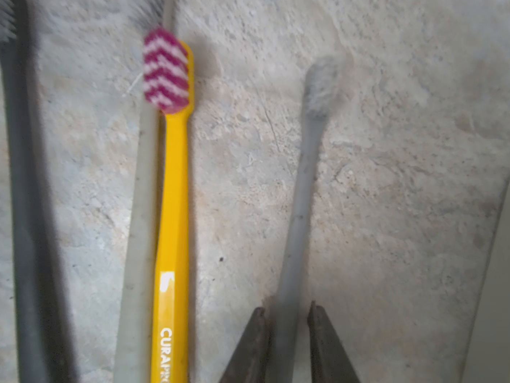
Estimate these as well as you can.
How much should the hand move up or down, in its own frame, to line up with the black toothbrush?
=> 10 centimetres up.
Which side of the fingers is the black toothbrush on, and how far over?
=> 10 centimetres left.
Compute the distance along the gripper's forward axis from the finger tips to the black toothbrush.
=> 4 centimetres.
